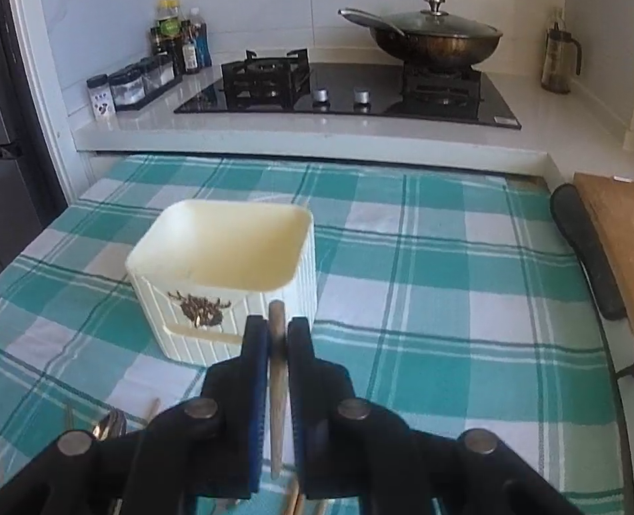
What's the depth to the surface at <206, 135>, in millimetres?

About 754 millimetres.

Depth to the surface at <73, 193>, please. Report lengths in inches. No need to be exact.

About 34 inches.

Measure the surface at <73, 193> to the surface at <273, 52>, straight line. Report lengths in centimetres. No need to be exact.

About 74 centimetres.

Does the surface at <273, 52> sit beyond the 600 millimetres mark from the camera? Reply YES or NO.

YES.

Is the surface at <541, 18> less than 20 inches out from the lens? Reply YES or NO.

NO.

